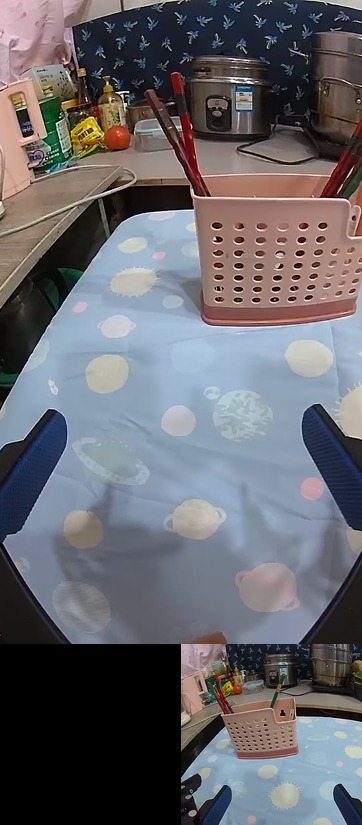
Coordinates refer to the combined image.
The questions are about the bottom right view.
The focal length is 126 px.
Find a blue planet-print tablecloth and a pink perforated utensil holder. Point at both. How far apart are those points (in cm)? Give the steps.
Blue planet-print tablecloth: pixel (312, 777), depth: about 28.4 cm
Pink perforated utensil holder: pixel (261, 734), depth: about 30.5 cm
Difference in the image plane: about 15.8 cm
Depth difference = 30.5 - 28.4 = 2.1 cm
Straight-line distance = sqrt(difference in the image plane^2 + depth difference^2) = sqrt(15.8^2 + 2.1^2) = 15.9 cm
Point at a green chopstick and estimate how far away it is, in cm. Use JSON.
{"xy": [278, 691], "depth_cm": 23.6}
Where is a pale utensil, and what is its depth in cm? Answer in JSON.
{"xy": [291, 714], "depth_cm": 32.8}
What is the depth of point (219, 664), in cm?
86.9
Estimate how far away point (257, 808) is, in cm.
24.2
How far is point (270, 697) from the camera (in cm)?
67.7
